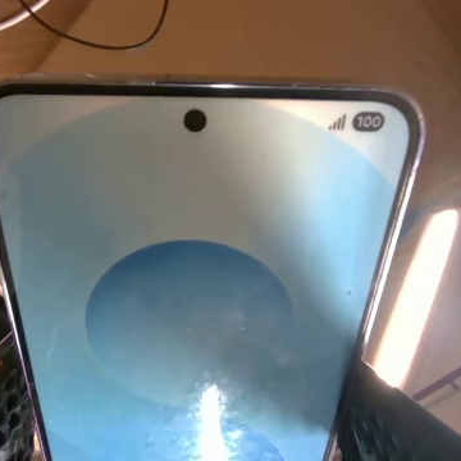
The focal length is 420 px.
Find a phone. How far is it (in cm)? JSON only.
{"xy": [194, 202], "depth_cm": 6.7}
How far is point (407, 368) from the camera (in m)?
2.18
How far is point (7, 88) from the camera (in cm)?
6.0
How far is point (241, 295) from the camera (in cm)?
7.4
